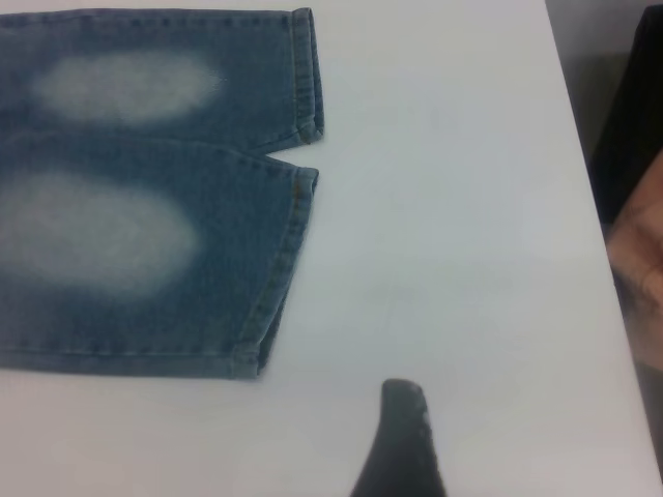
**Question:** The leg @ 281,268 and pixel 514,37: which is further from the camera?
**Answer:** pixel 514,37

**Question:** Between pixel 314,198 and pixel 150,466, which is at greater depth?
**Answer:** pixel 314,198

**Question:** what is distance of pixel 66,465 to the camera
**Answer:** approx. 15.7 inches

